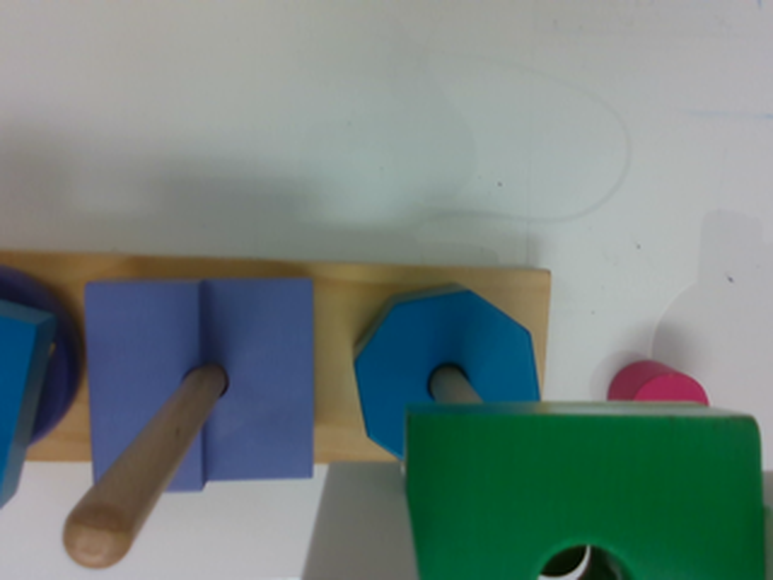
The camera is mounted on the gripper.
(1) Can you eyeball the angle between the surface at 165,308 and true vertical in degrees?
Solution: Around 86°.
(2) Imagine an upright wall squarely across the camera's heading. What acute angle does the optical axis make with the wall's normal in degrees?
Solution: Around 84°.
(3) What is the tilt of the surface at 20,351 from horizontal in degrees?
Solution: Around 9°.
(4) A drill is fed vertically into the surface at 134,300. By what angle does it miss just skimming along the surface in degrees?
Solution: Around 88°.
